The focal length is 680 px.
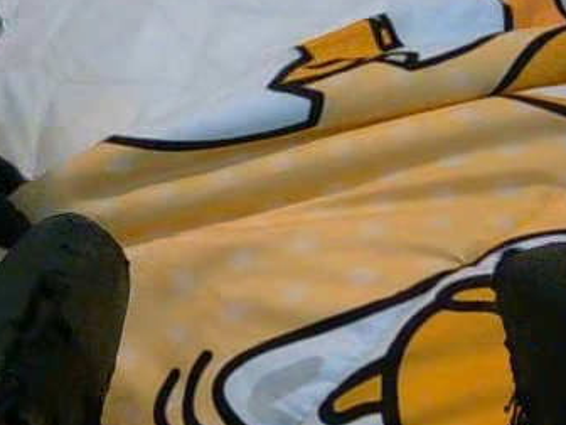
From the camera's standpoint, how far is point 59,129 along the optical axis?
419 millimetres

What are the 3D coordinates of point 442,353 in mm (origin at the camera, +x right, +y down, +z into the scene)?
(58, 52, 255)

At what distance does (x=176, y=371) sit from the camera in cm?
28.3

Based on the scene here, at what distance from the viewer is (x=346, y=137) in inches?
12.48

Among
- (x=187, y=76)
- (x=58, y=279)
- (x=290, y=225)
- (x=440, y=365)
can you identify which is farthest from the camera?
(x=187, y=76)

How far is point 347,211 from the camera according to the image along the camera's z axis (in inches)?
11.97

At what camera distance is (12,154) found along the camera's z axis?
43.7 centimetres

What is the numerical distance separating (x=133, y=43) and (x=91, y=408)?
0.401 metres

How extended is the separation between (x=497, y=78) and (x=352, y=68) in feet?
0.230

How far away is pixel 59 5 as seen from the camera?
1.612ft

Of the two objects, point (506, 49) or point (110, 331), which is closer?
point (110, 331)

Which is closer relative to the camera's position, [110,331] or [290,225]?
[110,331]

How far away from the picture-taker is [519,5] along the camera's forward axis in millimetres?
418

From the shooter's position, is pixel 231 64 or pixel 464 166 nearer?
pixel 464 166

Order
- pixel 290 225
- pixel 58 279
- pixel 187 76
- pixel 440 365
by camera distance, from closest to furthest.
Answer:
pixel 58 279 → pixel 440 365 → pixel 290 225 → pixel 187 76

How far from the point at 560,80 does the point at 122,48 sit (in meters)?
0.270

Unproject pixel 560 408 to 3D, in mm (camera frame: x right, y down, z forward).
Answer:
(34, 24, 85)

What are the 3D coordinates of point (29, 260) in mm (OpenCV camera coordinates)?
(-31, 6, 82)

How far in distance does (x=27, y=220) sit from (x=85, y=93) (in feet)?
0.432

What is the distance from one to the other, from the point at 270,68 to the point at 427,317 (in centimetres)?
20.4

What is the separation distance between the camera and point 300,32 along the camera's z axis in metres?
0.438

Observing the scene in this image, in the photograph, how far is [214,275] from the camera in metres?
0.294
